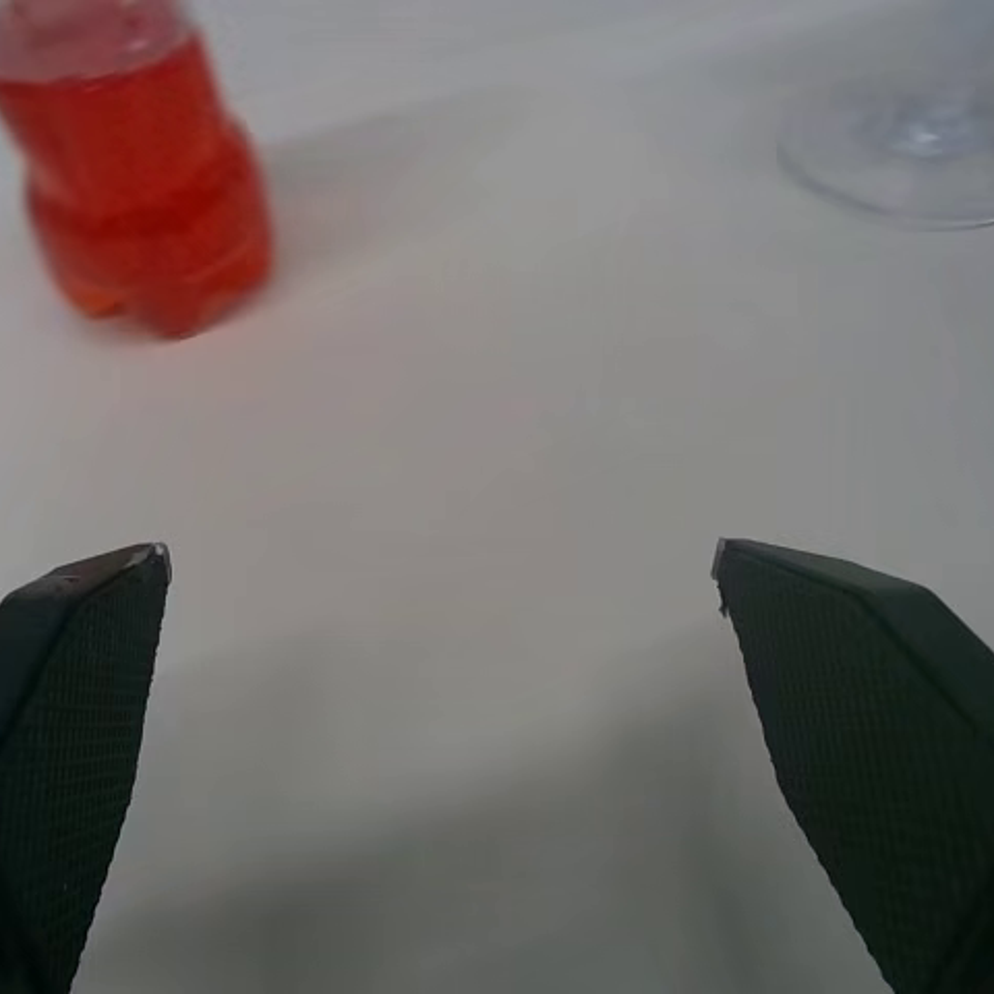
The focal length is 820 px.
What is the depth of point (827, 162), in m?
0.21
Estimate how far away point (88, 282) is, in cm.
18.8
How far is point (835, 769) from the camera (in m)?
0.08
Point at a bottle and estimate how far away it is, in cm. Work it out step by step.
Location: (145, 201)
Endpoints: (26, 183), (223, 103)
Apparent size = sqrt((223 - 26)**2 + (183 - 103)**2) = 213 px
Actual size ~ 4.6 cm
Depth = focal length * actual size / apparent size = 820 * 4.6 / 213 = 17.7 cm
